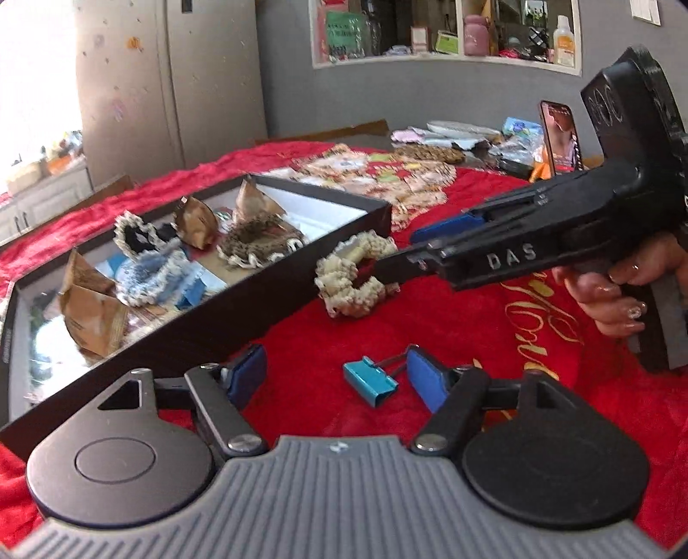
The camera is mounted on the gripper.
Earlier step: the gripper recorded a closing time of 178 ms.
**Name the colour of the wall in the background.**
Grey

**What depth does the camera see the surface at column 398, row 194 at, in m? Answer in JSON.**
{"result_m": 0.385}

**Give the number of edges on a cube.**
12

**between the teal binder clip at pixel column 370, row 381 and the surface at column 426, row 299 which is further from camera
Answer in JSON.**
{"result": "surface at column 426, row 299"}

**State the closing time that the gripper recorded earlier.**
178 ms

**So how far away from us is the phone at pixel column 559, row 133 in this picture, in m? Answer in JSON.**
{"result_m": 0.386}

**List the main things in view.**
Scrunchies, tray, binder clip, red cloth, grippers, hand, phone, cabinet

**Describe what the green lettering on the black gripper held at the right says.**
The lettering is white, not green; it reads DAS

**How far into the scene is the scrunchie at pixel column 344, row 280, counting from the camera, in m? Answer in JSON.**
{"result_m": 0.192}

